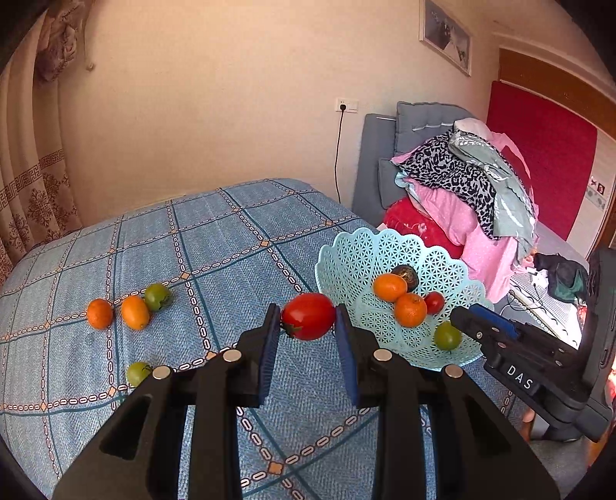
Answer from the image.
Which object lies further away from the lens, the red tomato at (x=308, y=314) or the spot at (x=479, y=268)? spot at (x=479, y=268)
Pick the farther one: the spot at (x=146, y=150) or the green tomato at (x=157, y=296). spot at (x=146, y=150)
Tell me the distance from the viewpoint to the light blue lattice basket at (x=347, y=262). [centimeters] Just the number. 29.2
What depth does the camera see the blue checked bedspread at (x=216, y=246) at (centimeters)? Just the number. 34.6
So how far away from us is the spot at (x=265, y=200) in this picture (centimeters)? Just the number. 46.7
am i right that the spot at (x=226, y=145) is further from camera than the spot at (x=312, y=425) Yes
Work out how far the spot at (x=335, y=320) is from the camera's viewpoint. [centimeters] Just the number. 11.7
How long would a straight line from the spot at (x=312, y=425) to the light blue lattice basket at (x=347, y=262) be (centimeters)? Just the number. 19.3
